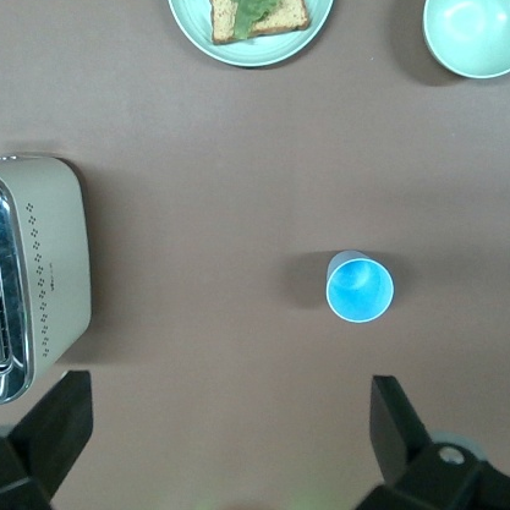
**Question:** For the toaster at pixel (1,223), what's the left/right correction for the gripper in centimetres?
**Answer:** Left by 24.1 cm.

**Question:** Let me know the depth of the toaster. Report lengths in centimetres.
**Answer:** 45.4 cm.

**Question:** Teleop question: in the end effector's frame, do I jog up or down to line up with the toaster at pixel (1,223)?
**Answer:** Up.

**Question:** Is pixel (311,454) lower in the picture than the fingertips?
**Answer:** Yes.

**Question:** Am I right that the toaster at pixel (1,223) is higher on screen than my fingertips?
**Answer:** Yes.

